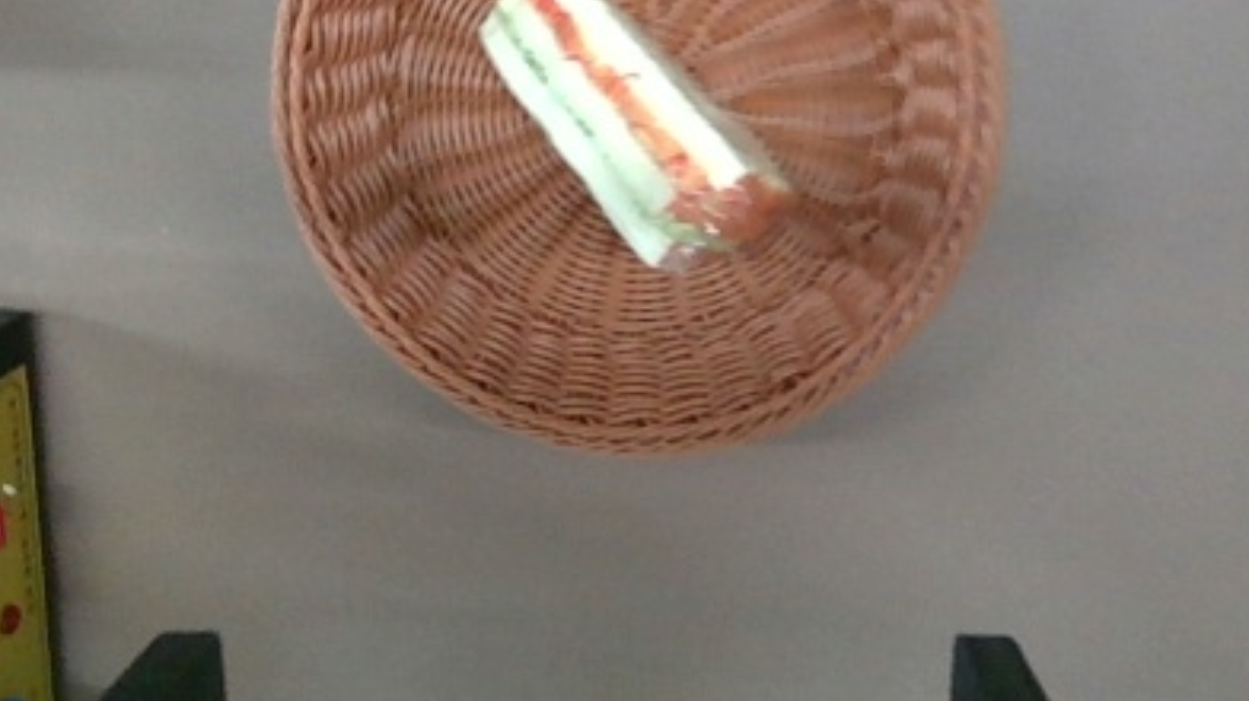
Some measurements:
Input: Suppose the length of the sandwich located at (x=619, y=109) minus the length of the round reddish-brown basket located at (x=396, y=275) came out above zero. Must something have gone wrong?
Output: Yes.
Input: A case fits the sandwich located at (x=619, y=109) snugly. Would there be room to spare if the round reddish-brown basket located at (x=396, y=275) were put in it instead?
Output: No.
